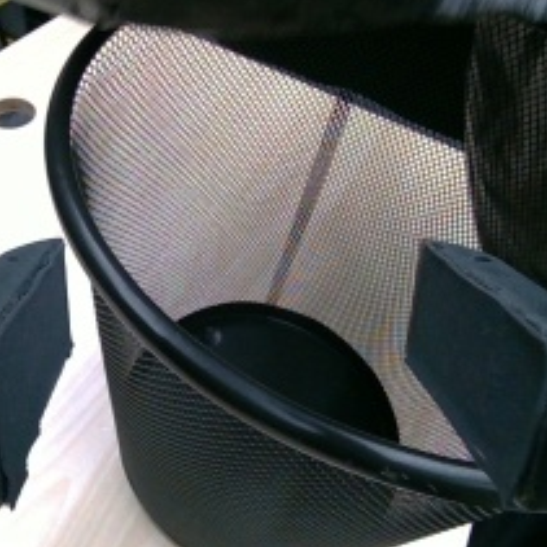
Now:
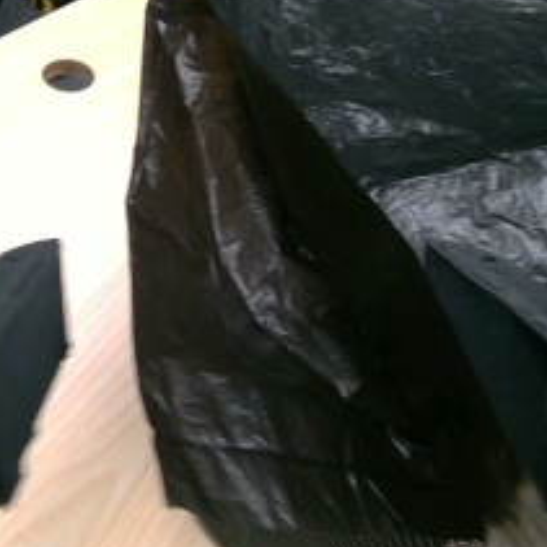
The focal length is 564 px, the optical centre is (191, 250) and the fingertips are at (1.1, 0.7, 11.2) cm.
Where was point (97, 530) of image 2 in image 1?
[53, 534]
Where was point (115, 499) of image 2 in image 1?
[69, 503]
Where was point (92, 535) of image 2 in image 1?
[48, 539]
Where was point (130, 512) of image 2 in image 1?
[84, 514]
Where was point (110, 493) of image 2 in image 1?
[64, 498]
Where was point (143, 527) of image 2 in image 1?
[97, 528]
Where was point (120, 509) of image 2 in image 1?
[74, 512]
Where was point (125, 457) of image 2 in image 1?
[78, 463]
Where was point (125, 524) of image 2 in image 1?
[80, 526]
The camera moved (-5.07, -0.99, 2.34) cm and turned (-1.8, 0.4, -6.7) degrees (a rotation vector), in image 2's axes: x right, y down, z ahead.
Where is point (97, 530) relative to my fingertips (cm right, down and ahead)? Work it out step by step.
In image 1: (53, 534)
Lens distortion: small
Corrected for the turn = (53, 534) rotated by (1.8, -0.4, 6.7) degrees = (20, 495)
Shift in x = 20 - 97 = -77 px
Pixels from centre = 20 - 191 = -171 px
Depth = (focal length × move right - pixels from centre × move ahead) / shift = (564 × (-5.07) - (-171) × 2.34) / (-77) = (-2859.48 - (-400.14)) / (-77) = -2459.34 / (-77) = 31.9 cm
Right of the camera ≈ -5.4 cm
Down from the camera ≈ 16.0 cm
Offset = (right, down, depth) - fingertips = (-5.4, 16.0, 31.9) - (1.1, 0.7, 11.2) = (-6.5, 15.3, 20.7) cm
Is that point where the fingertips would close? no
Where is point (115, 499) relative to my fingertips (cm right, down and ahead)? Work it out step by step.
In image 1: (69, 503)
Lens distortion: small
Corrected for the turn = (69, 503) rotated by (1.8, -0.4, 6.7) degrees = (39, 467)
Shift in x = 39 - 115 = -76 px
Pixels from centre = 39 - 191 = -152 px
Depth = (focal length × move right - pixels from centre × move ahead) / shift = (564 × (-5.07) - (-152) × 2.34) / (-76) = (-2859.48 - (-355.68)) / (-76) = -2503.8 / (-76) = 32.9 cm
Right of the camera = (x - centre x) × depth / focal length = (115 - 191) × 32.9 / 564 = -4.4 cm
Down from the camera = (y - centre y) × depth / focal length = (499 - 250) × 32.9 / 564 = 14.5 cm
Offset = (right, down, depth) - fingertips = (-4.4, 14.5, 32.9) - (1.1, 0.7, 11.2) = (-5.5, 13.8, 21.7) cm
Is that point where the fingertips would close? no
